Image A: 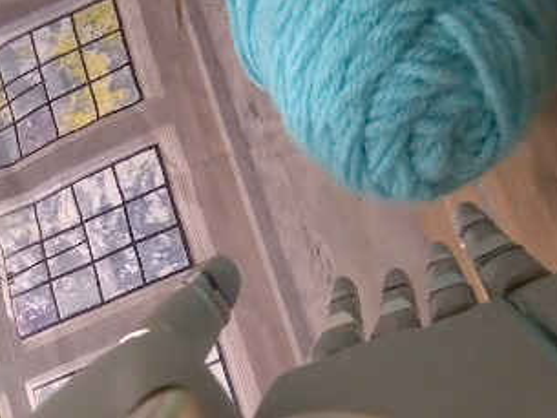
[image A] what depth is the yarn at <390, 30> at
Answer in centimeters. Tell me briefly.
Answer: 11.1cm.
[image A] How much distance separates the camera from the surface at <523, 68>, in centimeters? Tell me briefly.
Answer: That's 10.9cm.
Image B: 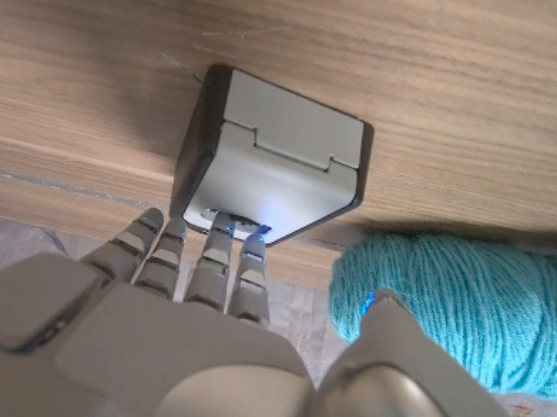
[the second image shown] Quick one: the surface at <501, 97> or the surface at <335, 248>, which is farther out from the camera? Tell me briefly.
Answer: It would be the surface at <335, 248>.
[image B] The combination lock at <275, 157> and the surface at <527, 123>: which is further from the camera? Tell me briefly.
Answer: Farther: the surface at <527, 123>
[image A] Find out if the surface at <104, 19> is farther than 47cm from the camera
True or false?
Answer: true
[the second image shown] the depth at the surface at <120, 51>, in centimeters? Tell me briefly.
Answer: Roughly 14.2cm.
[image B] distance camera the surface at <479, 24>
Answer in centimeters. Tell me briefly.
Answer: Around 12.3cm.
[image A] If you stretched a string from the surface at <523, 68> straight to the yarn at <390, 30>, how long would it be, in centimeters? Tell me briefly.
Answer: roughly 3.9cm
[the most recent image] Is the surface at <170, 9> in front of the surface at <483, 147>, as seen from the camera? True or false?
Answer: true
